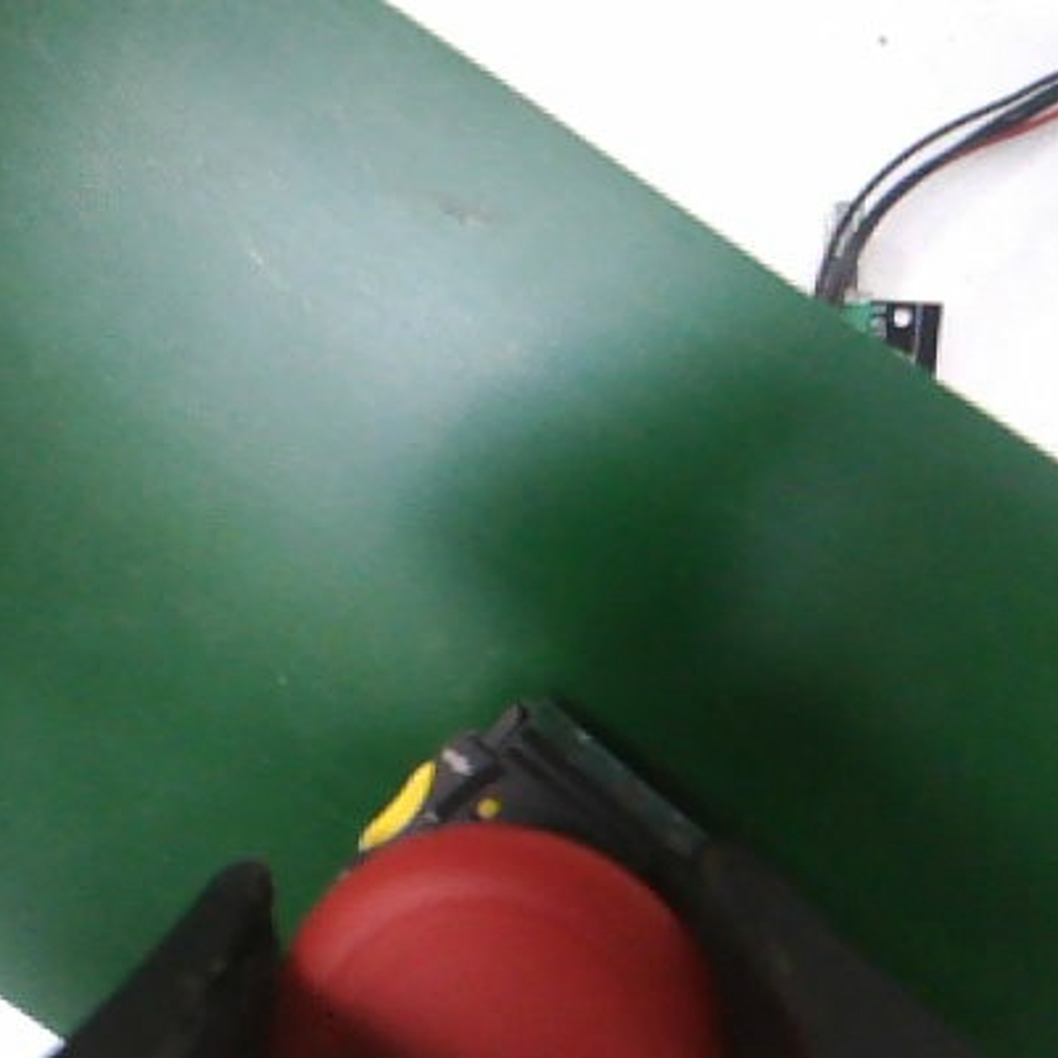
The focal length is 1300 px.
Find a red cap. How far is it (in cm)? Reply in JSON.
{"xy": [499, 1040], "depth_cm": 9.6}
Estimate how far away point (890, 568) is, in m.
0.18
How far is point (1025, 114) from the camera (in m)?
0.22
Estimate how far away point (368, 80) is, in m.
0.18
